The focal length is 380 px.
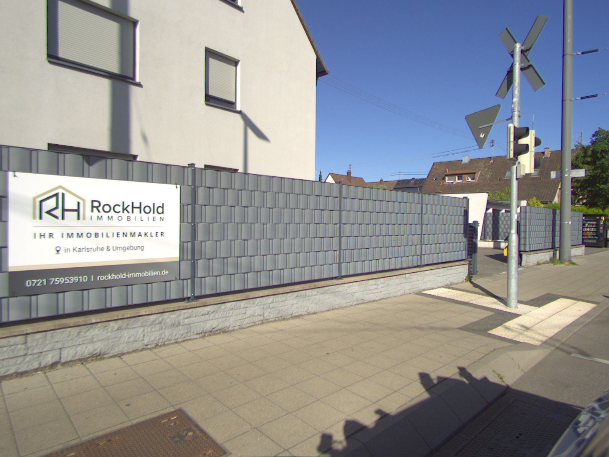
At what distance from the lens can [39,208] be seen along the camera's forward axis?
3.19m

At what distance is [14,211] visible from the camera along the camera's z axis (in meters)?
3.07

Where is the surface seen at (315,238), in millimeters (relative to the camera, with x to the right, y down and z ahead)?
(157, 139, 5584)

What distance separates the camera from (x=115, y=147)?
804cm

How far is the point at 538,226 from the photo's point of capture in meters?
12.9

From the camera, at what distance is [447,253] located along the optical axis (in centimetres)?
847

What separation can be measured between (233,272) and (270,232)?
0.72 metres

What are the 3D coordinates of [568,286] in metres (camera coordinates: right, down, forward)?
(5.96, 1.27, 8.77)

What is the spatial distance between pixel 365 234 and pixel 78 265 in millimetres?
4314

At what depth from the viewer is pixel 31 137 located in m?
6.87

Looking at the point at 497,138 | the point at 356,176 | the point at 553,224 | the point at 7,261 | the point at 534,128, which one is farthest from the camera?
the point at 356,176

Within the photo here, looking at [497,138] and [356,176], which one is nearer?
[497,138]

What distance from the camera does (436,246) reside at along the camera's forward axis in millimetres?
8078

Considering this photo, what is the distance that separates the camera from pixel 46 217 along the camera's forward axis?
322cm

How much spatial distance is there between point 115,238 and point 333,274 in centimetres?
327

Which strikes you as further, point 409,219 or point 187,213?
point 409,219

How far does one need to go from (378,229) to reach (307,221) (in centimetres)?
170

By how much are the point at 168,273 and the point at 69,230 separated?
1.03 meters

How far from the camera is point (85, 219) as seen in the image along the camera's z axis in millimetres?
3424

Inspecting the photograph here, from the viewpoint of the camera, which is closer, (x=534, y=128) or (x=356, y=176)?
(x=534, y=128)

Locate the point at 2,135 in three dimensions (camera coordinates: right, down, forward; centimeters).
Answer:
(-540, -161, 655)

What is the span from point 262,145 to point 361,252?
5951 millimetres

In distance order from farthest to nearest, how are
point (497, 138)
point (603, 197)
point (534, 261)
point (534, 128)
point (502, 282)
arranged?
point (497, 138) > point (603, 197) > point (534, 261) > point (502, 282) > point (534, 128)
